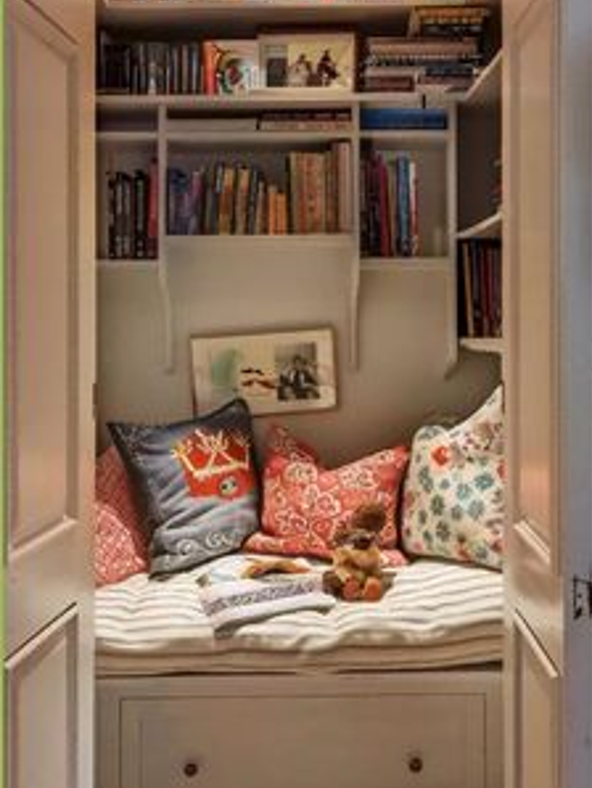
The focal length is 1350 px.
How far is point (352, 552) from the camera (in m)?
3.406
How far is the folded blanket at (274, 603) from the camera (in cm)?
324.2
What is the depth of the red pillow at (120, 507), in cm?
374.6
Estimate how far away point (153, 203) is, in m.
4.008
